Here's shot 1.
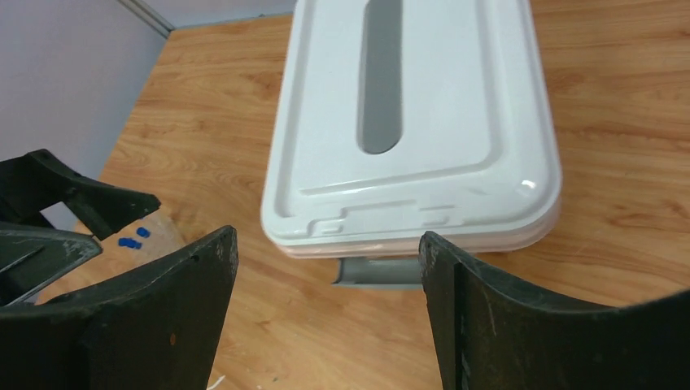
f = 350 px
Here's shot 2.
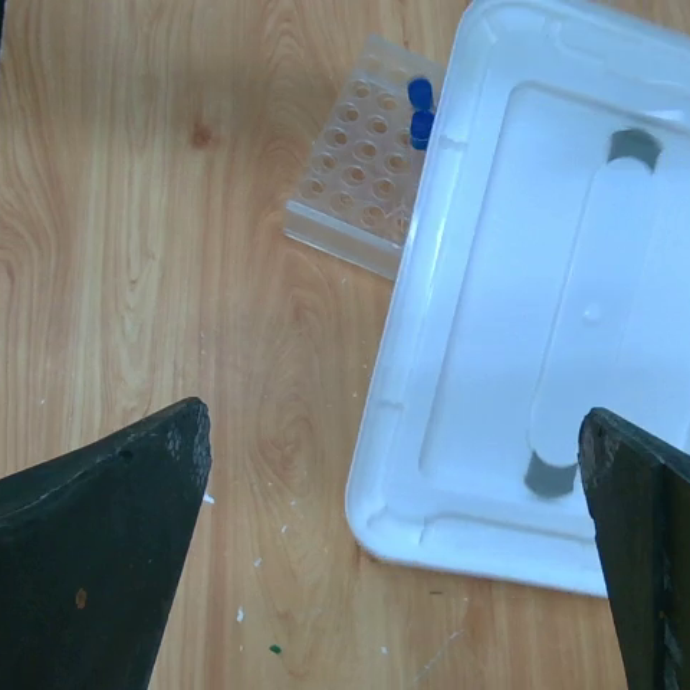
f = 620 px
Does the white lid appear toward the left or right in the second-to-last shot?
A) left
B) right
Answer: B) right
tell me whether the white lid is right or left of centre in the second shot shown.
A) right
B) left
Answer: A) right
